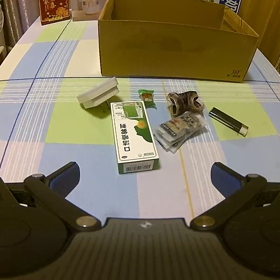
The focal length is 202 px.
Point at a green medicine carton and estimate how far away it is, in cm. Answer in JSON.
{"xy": [135, 136], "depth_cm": 28.8}
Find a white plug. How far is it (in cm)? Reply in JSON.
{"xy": [99, 95], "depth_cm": 32.1}
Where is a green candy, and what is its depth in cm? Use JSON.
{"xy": [147, 98], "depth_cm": 37.4}
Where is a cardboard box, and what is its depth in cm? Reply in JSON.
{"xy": [178, 52], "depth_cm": 38.9}
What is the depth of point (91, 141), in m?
0.313
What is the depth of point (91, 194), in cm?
25.2
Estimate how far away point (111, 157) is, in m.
0.296
